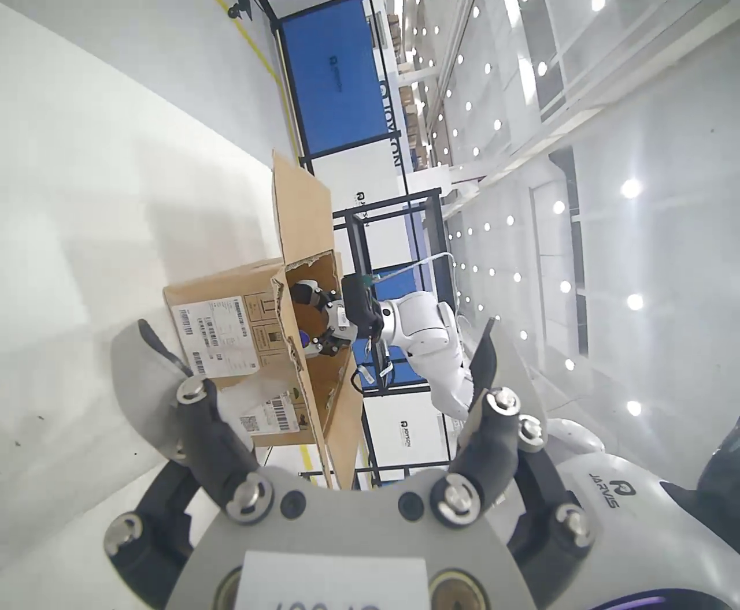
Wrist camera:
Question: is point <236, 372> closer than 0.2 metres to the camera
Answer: No

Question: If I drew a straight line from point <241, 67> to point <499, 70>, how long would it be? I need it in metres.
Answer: 3.98 metres

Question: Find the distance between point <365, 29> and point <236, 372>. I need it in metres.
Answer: 3.93 metres

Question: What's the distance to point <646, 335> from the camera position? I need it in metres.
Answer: 3.23 metres

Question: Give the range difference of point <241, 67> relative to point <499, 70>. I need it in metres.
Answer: -1.87 metres

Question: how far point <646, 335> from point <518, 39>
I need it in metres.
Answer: 4.26 metres

